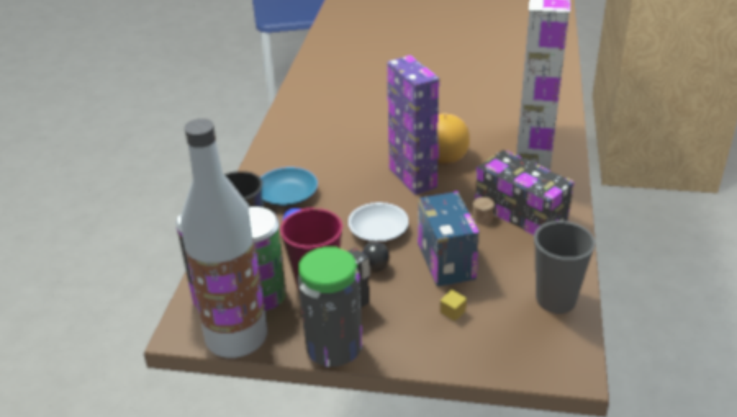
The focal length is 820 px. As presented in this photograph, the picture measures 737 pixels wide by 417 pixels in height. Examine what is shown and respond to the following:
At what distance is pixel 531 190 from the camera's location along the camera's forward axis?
1.12m

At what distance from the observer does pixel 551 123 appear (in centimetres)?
115.9

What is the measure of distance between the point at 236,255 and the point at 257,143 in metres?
0.49

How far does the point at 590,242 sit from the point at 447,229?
17.5 cm

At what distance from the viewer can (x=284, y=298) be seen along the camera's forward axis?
106.0cm

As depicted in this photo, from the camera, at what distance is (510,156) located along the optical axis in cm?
118.9

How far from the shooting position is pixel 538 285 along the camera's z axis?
1.02 meters

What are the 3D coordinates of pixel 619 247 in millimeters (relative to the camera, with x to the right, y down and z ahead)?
(765, 120, 2497)

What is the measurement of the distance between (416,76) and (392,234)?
225 mm

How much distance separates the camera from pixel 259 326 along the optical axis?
989 millimetres

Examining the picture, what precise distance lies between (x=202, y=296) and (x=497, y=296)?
0.37 metres

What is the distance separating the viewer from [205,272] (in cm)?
91.1

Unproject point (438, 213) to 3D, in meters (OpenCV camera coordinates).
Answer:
(0.090, 0.007, 1.067)

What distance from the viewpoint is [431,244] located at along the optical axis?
106.3cm

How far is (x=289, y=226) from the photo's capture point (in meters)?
1.05

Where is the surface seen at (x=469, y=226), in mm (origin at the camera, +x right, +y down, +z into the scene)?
(128, 23, 1043)
